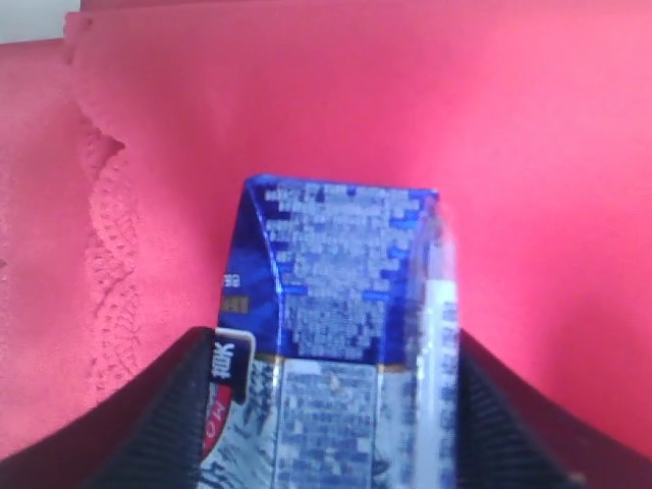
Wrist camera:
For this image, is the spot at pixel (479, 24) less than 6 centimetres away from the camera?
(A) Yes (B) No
(B)
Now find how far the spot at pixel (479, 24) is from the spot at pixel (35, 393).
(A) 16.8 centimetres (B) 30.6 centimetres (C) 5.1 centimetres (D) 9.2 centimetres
(A)
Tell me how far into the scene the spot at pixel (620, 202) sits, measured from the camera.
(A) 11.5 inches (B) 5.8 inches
(B)
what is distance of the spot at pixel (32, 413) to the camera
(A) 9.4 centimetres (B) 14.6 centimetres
(B)
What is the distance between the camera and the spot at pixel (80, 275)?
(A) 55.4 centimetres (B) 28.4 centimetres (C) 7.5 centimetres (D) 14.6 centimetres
(D)
